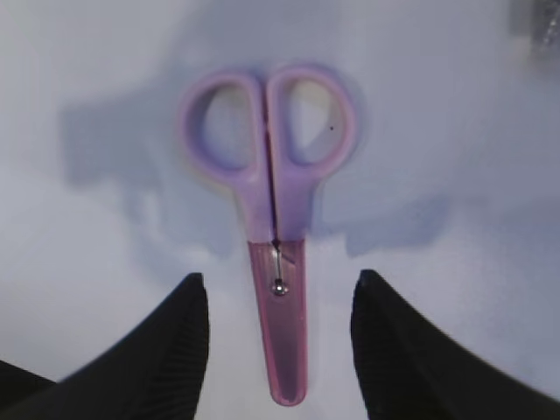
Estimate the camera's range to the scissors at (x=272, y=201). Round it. 14 cm
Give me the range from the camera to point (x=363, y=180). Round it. 14 cm
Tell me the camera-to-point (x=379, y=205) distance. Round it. 14 cm
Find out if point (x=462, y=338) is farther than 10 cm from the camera yes
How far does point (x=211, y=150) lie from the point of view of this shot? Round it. 14 cm
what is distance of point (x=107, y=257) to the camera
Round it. 15 cm
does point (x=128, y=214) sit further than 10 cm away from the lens yes
